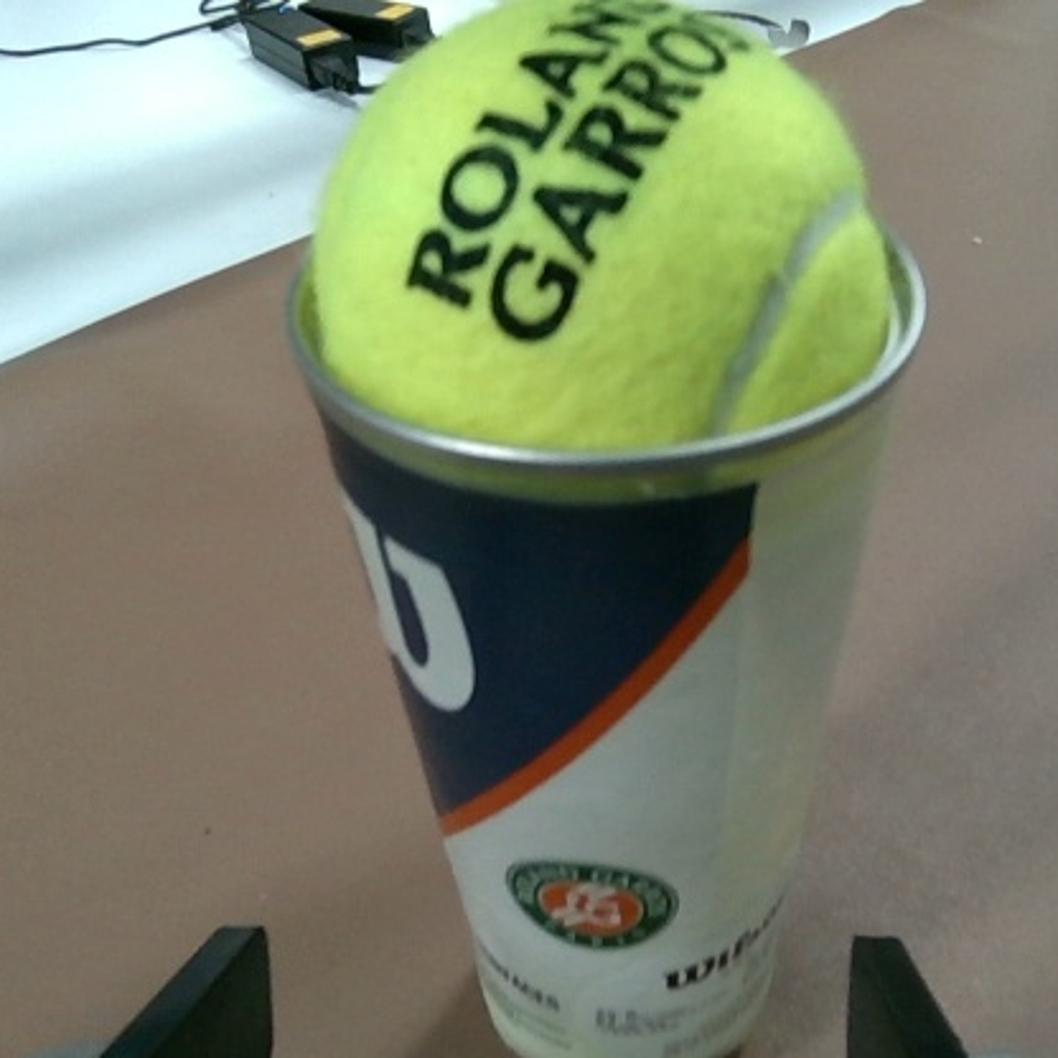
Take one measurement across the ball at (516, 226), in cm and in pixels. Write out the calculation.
Actual span ≈ 6.2 cm
Edges: (316, 226), (871, 226)
Span in the image = 871 - 316 = 555 px
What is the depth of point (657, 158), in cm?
9.8
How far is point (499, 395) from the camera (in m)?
0.100
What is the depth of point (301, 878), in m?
0.292
